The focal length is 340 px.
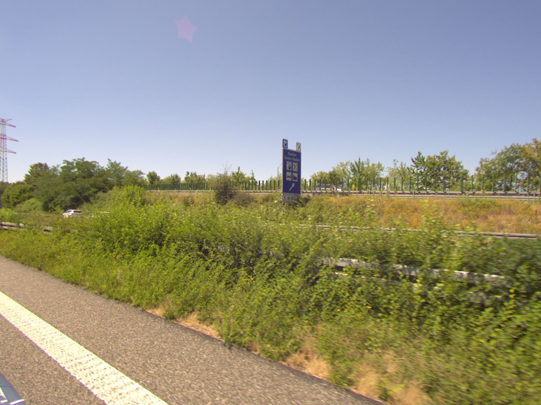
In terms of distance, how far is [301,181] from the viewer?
3494 centimetres

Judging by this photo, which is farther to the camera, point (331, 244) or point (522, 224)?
point (522, 224)

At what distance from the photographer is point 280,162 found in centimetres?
3304

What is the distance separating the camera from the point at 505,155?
3154 cm

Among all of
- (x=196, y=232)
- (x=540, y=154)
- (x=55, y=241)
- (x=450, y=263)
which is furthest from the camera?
(x=540, y=154)

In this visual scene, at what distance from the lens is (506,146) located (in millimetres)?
30554

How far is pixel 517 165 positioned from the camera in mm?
30299

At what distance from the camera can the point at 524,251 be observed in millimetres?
3283

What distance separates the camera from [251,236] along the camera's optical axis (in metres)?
5.67

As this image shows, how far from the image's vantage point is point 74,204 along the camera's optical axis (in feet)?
218

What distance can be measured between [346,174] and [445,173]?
11580 millimetres

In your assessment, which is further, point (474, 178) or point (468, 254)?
point (474, 178)

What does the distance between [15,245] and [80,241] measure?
3.08 metres

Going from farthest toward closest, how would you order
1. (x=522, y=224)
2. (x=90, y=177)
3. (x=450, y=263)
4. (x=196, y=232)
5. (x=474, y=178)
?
(x=90, y=177)
(x=474, y=178)
(x=522, y=224)
(x=196, y=232)
(x=450, y=263)

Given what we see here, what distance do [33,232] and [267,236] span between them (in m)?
10.3

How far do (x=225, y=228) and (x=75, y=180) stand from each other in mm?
78254

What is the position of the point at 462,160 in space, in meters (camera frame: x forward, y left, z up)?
(35.86, -19.71, 4.20)

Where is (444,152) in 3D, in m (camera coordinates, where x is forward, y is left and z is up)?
(35.43, -17.69, 4.91)

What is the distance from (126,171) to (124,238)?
242 ft

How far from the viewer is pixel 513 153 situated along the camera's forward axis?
30.2 meters

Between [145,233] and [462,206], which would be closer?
[145,233]

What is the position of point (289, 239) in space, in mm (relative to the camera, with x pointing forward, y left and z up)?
(5356, -290, -565)

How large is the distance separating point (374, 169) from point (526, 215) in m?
19.4
